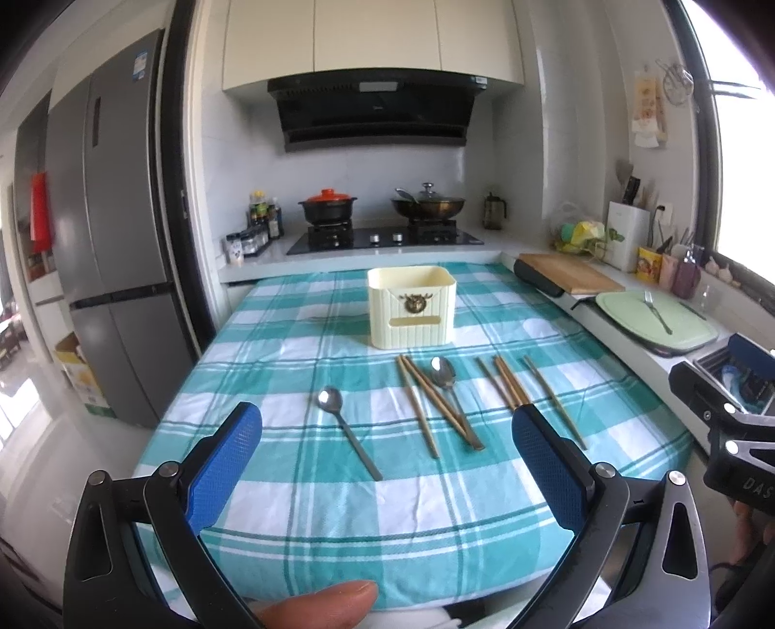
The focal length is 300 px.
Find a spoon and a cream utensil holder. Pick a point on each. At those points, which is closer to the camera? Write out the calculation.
Spoon: at (329, 398), depth ~ 42.7 cm
Cream utensil holder: at (410, 300), depth ~ 52.7 cm
Compare the depths: 42.7 < 52.7
Answer: spoon
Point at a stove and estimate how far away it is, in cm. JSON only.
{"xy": [334, 236], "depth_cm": 117.5}
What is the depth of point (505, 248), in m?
1.049
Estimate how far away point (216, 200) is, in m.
0.910
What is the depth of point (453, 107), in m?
1.089
